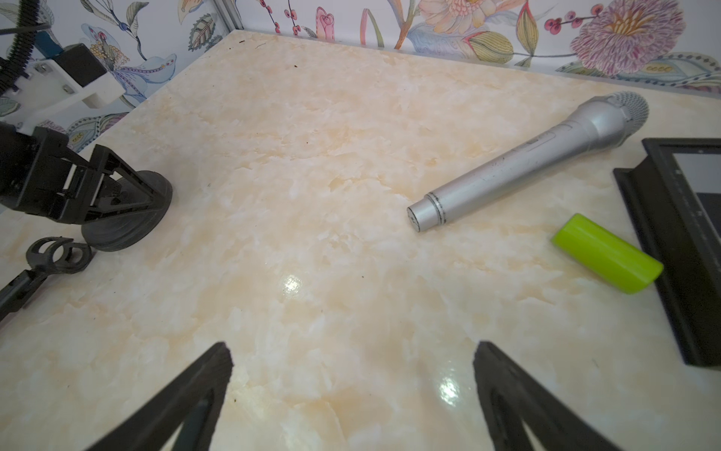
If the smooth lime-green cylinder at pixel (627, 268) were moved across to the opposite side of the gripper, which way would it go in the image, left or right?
Left.
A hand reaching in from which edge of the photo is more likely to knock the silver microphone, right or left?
Right.
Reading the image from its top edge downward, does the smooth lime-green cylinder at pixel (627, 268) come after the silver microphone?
Yes.
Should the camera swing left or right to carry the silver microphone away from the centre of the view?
Left.
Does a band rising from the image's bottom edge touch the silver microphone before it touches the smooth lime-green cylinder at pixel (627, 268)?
No.
